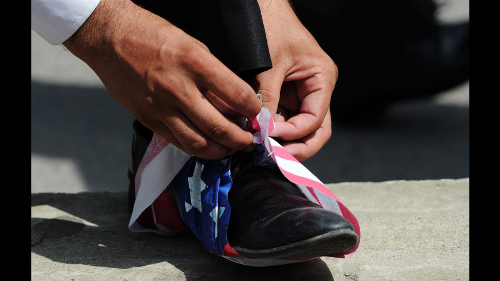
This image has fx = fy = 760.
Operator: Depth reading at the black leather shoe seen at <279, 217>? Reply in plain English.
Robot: Along the camera's viewing axis, the black leather shoe seen at <279, 217> is 0.638 m out.
